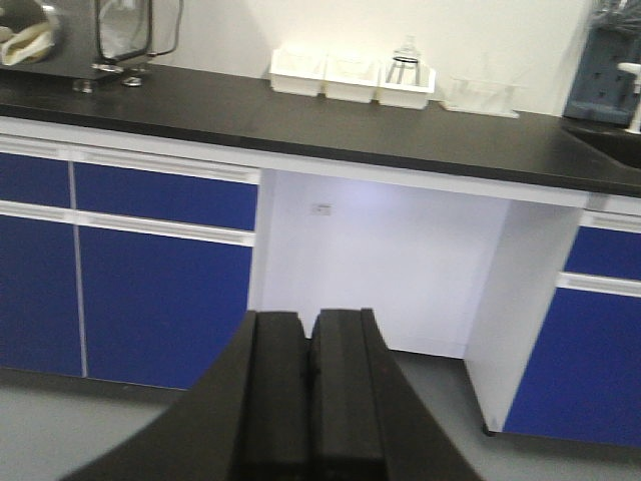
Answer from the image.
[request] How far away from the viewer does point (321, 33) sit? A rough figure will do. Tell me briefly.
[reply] About 5 ft from the camera.
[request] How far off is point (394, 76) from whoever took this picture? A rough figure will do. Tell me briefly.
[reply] About 5 ft from the camera.
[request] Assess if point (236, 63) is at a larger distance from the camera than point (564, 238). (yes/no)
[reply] yes
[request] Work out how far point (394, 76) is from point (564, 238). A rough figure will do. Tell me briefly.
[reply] About 2 ft.
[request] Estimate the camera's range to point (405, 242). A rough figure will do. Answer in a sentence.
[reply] The camera is 5 ft from point (405, 242).
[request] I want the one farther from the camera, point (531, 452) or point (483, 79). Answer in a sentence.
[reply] That would be point (483, 79).
